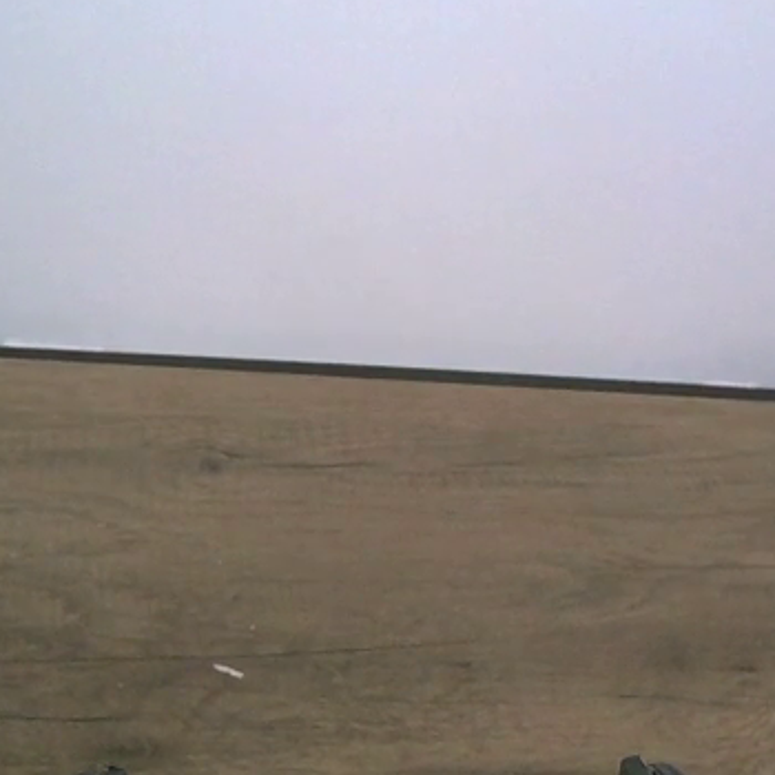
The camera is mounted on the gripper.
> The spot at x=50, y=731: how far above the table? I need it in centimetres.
Roughly 0.0 cm
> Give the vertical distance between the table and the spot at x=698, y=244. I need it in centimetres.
Roughly 10.8 cm
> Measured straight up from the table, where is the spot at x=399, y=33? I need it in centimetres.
Roughly 21.4 cm
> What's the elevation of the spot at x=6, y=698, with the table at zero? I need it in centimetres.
Roughly 0.0 cm
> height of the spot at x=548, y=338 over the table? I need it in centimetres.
Roughly 2.0 cm
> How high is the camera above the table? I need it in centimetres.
Roughly 37.0 cm
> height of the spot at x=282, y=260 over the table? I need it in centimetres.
Roughly 6.6 cm
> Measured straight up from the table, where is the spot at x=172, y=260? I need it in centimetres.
Roughly 6.0 cm
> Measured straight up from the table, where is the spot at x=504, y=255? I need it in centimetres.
Roughly 8.5 cm
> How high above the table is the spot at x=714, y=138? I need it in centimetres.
Roughly 18.1 cm
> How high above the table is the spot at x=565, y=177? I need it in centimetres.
Roughly 14.4 cm
